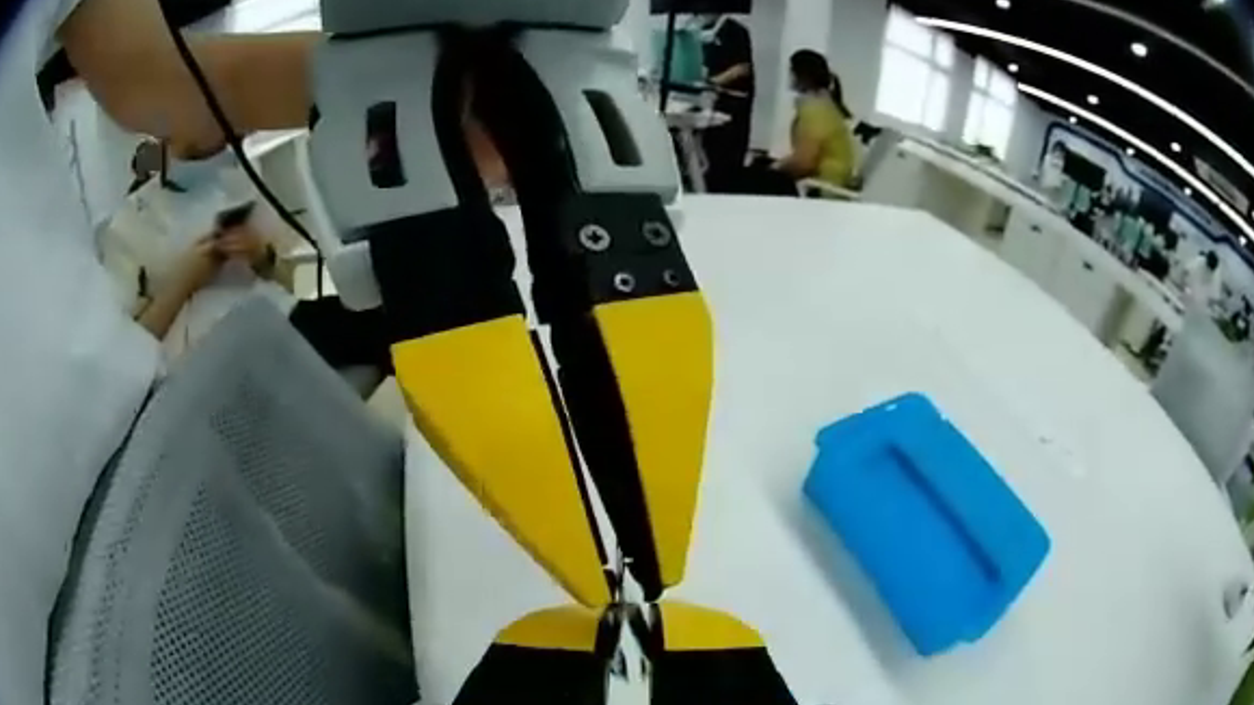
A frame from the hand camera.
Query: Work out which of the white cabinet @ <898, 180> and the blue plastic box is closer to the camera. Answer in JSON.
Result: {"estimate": "blue plastic box"}
